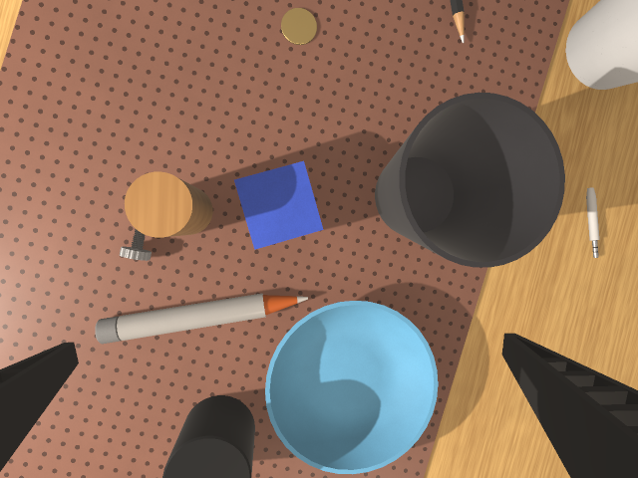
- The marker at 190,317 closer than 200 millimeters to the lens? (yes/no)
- No.
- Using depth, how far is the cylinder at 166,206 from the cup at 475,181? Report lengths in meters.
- Approximately 0.197 meters.
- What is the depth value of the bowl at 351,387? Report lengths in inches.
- Approximately 12.1 inches.
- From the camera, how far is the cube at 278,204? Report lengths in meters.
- Approximately 0.258 meters.
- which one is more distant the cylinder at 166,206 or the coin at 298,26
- The coin.
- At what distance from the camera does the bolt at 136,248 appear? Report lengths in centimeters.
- Approximately 27.9 centimeters.
